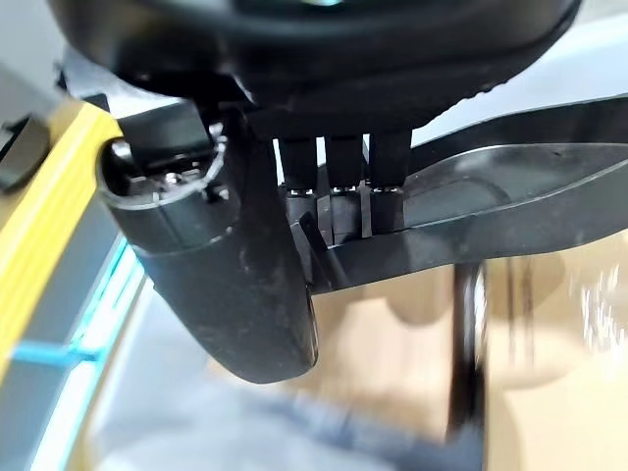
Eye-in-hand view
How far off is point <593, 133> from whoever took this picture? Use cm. approx. 13.0 centimeters
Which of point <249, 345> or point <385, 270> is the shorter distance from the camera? point <249, 345>
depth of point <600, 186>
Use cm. approx. 10.0 centimeters
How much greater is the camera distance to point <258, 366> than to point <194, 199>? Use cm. approx. 3.5 centimeters
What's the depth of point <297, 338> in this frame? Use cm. approx. 8.4 centimeters
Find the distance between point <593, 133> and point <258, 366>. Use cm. approx. 16.7 centimeters
